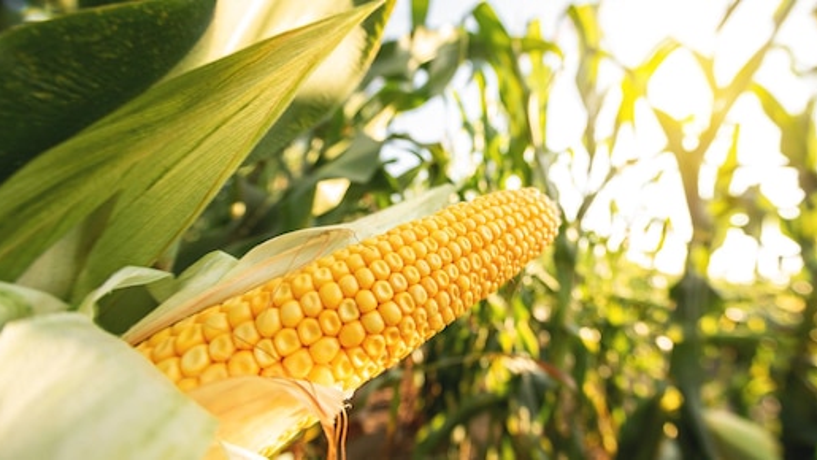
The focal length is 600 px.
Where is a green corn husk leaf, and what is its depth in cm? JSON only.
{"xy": [280, 259], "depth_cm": 21.1}
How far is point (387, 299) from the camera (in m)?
0.204
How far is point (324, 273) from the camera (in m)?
0.201
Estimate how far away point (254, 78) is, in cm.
19.0
